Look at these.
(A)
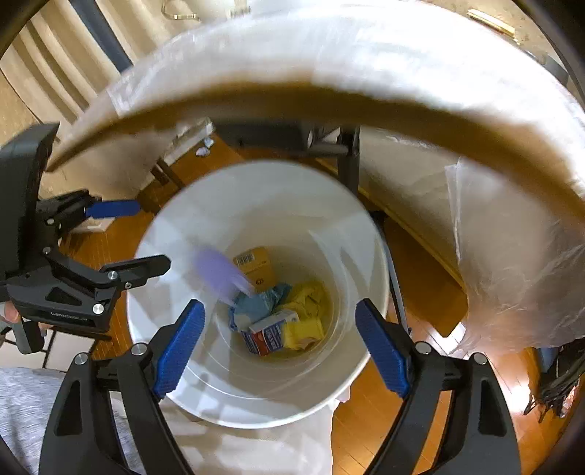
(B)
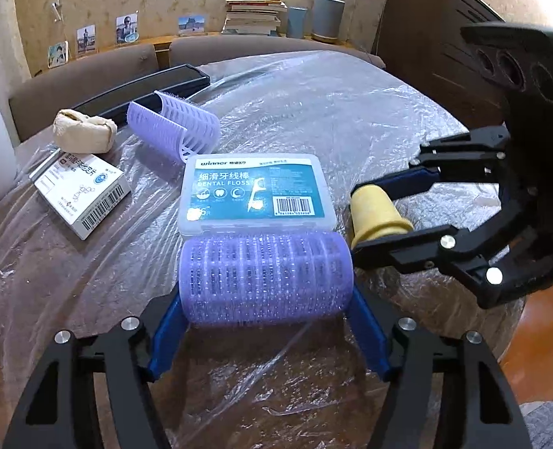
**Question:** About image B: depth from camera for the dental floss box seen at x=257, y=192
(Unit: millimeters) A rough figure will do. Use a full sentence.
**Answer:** Relative to the camera, the dental floss box seen at x=257, y=192 sits at a depth of 126 mm.

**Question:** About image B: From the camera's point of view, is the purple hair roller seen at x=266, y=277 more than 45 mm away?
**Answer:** yes

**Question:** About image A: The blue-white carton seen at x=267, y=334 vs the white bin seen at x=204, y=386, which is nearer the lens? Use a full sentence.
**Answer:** Of the blue-white carton seen at x=267, y=334 and the white bin seen at x=204, y=386, the one in front from the camera's view is the white bin.

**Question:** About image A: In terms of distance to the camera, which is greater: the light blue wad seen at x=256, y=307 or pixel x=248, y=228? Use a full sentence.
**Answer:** Of the light blue wad seen at x=256, y=307 and pixel x=248, y=228, the one with the larger depth is the light blue wad seen at x=256, y=307.

